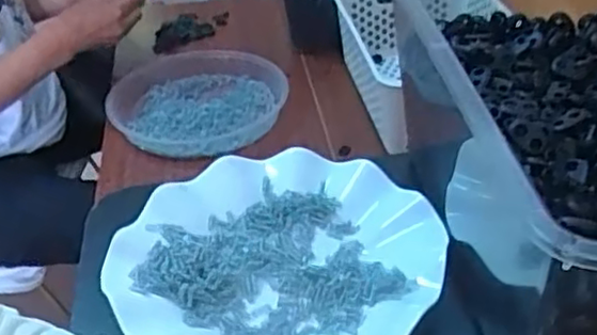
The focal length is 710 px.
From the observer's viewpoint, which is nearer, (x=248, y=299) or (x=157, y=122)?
(x=248, y=299)

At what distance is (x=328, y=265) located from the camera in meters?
0.413

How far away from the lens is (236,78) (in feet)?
3.426

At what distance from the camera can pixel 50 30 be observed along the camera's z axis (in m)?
1.119

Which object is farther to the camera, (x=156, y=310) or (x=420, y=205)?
(x=420, y=205)

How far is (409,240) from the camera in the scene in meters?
0.409

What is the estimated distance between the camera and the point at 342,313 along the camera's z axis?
1.245 feet

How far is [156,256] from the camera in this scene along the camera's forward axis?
409 millimetres

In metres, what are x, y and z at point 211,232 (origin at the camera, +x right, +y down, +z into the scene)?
(-0.053, 0.040, 0.439)

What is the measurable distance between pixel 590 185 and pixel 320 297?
15.3cm

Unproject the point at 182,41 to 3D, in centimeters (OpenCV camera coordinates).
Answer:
(-19.5, -21.2, 121.0)

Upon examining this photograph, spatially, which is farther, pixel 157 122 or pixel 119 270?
pixel 157 122

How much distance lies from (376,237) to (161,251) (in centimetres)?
12.7

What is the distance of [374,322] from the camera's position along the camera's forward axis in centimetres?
36.6

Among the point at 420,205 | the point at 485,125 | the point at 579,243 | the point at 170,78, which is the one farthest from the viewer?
the point at 170,78

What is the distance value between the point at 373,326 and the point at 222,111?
0.635m

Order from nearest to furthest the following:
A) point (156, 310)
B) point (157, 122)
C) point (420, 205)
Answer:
point (156, 310) < point (420, 205) < point (157, 122)

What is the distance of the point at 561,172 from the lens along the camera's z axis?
0.341 meters

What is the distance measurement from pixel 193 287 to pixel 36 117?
0.815 metres

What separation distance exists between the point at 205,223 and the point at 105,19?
0.680 m

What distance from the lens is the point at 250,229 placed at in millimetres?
442

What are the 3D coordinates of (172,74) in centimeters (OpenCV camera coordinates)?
(-18.6, -13.7, 106.3)

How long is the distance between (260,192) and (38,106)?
0.770 m
